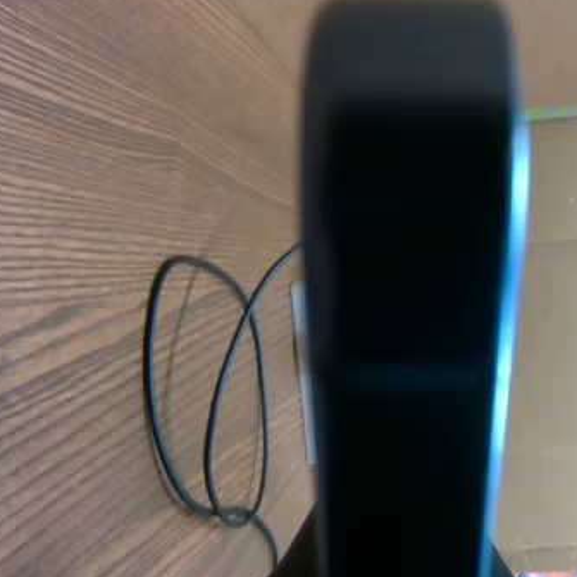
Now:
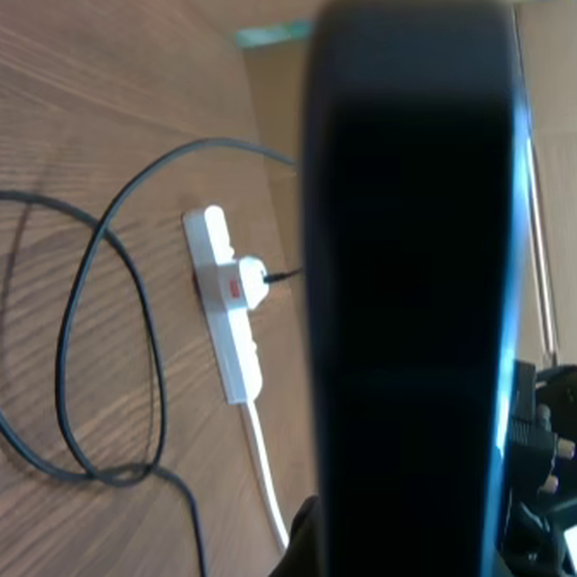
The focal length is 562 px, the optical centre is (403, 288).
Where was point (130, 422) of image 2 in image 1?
[239, 468]
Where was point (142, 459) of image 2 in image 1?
[244, 504]
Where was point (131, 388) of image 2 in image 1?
[244, 436]
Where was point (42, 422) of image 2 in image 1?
[186, 455]
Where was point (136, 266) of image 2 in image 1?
[257, 326]
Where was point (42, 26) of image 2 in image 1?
[219, 123]
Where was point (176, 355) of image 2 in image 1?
[276, 411]
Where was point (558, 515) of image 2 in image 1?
moved
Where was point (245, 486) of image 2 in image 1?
hidden
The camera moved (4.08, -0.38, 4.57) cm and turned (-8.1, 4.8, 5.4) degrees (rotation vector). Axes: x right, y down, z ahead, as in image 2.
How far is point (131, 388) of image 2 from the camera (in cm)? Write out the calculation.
Same point in image 1: (244, 436)
Lens distortion: small
Corrected for the turn = (244, 436) rotated by (8.1, -4.8, -5.4) degrees = (208, 373)
Disparity in x = 208 − 131 = 77 px
Pixels from centre = 208 − 403 = -195 px
Depth = (focal length × move right − pixels from centre × move ahead) / disparity = (562 × 4.08 − (-195) × 4.57) / 77 = (2292.96 − (-891.15)) / 77 = 3184.11 / 77 = 41.4 cm
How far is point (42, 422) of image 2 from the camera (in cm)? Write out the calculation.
Same point in image 1: (186, 455)
Lens distortion: small
Corrected for the turn = (186, 455) rotated by (8.1, -4.8, -5.4) degrees = (152, 397)
Disparity in x = 152 − 42 = 110 px
Pixels from centre = 152 − 403 = -251 px
Depth = (focal length × move right − pixels from centre × move ahead) / disparity = (562 × 4.08 − (-251) × 4.57) / 110 = (2292.96 − (-1147.07)) / 110 = 3440.03 / 110 = 31.3 cm
